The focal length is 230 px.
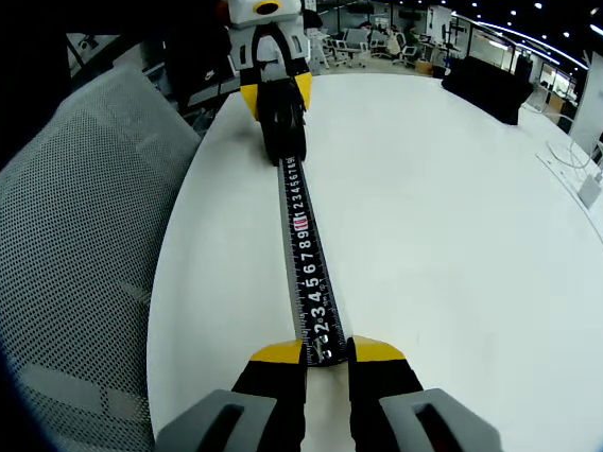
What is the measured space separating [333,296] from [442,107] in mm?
426

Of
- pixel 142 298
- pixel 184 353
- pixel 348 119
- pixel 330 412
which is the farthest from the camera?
pixel 348 119

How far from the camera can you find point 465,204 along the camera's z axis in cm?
17.6

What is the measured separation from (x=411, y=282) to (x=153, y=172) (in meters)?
0.308

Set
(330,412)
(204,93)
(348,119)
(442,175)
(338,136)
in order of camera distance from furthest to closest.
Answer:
(204,93)
(348,119)
(338,136)
(442,175)
(330,412)

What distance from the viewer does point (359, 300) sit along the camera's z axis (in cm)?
13.8

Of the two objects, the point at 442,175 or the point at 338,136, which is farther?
the point at 338,136

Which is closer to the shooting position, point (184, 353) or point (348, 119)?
point (184, 353)

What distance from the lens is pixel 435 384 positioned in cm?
9.2

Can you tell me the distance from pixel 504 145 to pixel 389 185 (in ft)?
0.902

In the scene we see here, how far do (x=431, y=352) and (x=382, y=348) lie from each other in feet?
0.179

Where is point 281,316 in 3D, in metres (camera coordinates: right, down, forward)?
(-0.013, 0.059, 0.138)

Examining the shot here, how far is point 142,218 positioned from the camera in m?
0.210

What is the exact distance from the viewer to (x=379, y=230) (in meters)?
0.171

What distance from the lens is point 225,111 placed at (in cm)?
40.8

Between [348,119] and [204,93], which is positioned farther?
[204,93]

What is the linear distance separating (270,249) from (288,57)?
0.718 ft

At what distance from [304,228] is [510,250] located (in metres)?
0.187

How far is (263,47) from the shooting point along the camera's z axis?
0.208m

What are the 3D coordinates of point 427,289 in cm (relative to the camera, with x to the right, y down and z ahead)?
(8.6, 4.3, 13.4)

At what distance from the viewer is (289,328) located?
0.434ft

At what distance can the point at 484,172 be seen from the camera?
0.203m

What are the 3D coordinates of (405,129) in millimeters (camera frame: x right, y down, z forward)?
(143, -138, 274)
